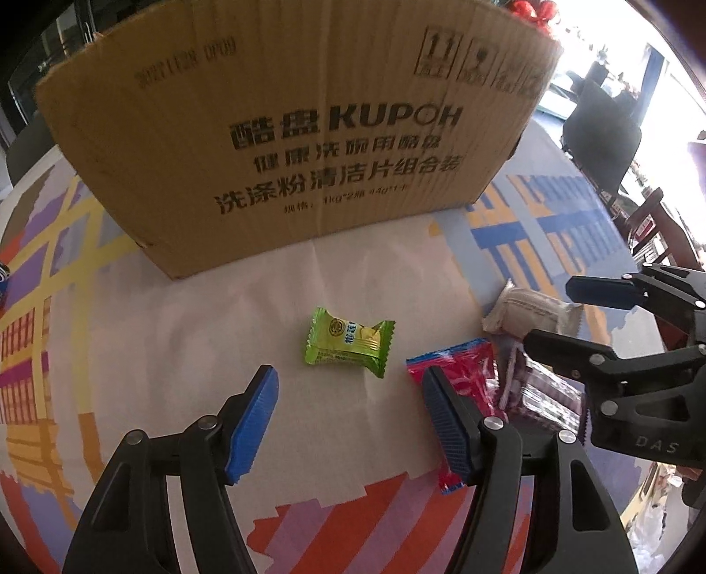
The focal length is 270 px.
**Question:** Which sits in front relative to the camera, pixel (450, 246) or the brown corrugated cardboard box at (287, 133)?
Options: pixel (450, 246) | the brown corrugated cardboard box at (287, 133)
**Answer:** the brown corrugated cardboard box at (287, 133)

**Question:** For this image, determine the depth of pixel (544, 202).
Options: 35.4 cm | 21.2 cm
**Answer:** 21.2 cm

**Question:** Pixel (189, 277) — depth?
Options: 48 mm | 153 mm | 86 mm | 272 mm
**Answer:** 153 mm

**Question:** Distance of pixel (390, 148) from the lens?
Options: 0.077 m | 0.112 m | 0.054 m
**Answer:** 0.112 m

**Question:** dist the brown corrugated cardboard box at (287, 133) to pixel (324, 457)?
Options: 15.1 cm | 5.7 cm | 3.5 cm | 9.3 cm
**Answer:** 15.1 cm

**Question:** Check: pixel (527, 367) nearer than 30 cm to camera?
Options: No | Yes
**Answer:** Yes

